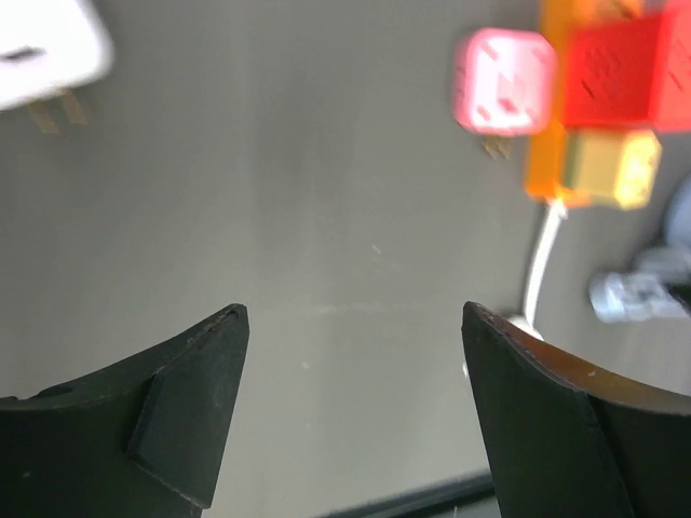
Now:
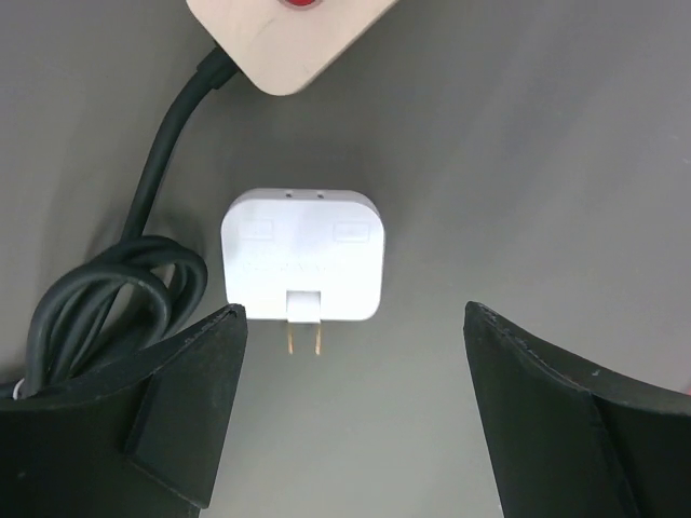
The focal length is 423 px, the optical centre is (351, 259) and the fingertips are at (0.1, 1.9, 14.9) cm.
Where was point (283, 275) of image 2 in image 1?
out of view
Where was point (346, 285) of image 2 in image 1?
[62, 40]
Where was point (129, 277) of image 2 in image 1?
out of view
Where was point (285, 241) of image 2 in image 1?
out of view
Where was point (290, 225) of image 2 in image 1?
out of view
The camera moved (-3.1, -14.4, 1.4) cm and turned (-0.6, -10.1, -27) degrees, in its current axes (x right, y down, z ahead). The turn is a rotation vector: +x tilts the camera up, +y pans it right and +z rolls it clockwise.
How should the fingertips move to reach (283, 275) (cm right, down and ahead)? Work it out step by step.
Match in image 1: out of view, so can't triangulate
Depth ≈ 17.2 cm
Right of the camera = (x - centre x) · depth / focal length = (283 - 351) · 17.2 / 423 = -2.8 cm
Down from the camera = (y - centre y) · depth / focal length = (275 - 259) · 17.2 / 423 = 0.7 cm
Offset = (right, down, depth) - fingertips = (-2.8, 0.7, 17.2) - (0.1, 1.9, 14.9) = (-2.9, -1.2, 2.3) cm
Between the fingers? no
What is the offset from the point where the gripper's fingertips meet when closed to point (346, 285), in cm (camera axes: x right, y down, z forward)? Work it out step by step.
Match in image 1: (62, 40)
Lens distortion: small
Without the rotation = (62, 40) rotated by (0.6, 10.1, 27) degrees = (275, -33)
Shift in y = -33 - 285 = -318 px
Pixels from centre = -33 - 259 = -292 px
Depth = (focal length · move down - pixels from centre · move ahead) / shift = (423 · (-14.4) - (-292) · 1.4) / (-318) = (-6091.2 - (-408.8)) / (-318) = -5682.4 / (-318) = 17.9 cm
Right of the camera = (x - centre x) · depth / focal length = (346 - 351) · 17.9 / 423 = -0.2 cm
Down from the camera = (y - centre y) · depth / focal length = (285 - 259) · 17.9 / 423 = 1.1 cm
Offset = (right, down, depth) - fingertips = (-0.2, 1.1, 17.9) - (0.1, 1.9, 14.9) = (-0.3, -0.8, 3.0) cm
Between the fingers? no
